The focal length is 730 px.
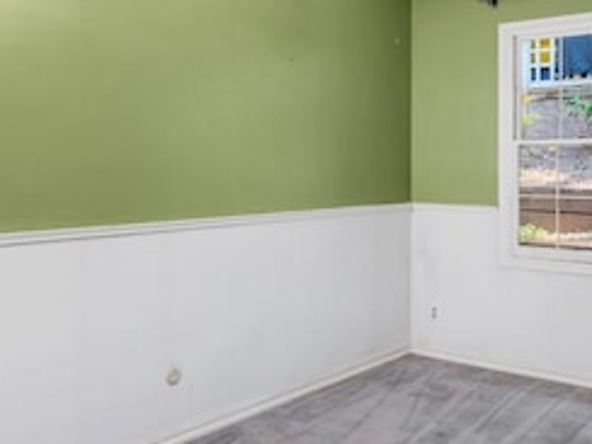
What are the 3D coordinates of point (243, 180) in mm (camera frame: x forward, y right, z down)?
(3982, -277, -236)

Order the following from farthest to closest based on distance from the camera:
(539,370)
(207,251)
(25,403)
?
(539,370) > (207,251) > (25,403)

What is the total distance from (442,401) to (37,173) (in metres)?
2.53

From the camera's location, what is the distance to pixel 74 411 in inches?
127

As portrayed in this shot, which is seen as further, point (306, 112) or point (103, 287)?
point (306, 112)

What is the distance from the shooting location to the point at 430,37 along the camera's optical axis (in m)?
5.02

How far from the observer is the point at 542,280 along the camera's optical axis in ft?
15.0

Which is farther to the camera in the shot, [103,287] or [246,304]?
[246,304]

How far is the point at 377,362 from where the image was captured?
4902 mm

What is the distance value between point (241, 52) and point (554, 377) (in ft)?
9.04

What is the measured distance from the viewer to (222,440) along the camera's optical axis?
12.0ft

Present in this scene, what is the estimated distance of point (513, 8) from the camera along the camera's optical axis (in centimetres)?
460

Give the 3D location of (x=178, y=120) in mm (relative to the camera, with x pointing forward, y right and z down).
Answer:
(3604, -576, -514)

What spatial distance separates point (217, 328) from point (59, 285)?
97 cm

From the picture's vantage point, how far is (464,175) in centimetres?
493

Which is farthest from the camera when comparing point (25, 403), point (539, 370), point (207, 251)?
point (539, 370)

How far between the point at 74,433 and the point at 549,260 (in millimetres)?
2957

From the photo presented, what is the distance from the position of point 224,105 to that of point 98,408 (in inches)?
63.2

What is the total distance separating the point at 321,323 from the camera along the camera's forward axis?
4498 mm

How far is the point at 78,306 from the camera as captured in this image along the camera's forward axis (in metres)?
3.22

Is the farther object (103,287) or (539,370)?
(539,370)

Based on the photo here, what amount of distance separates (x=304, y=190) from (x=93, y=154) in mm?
1472

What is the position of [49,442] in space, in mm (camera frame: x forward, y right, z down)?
(3142, -1011, 903)
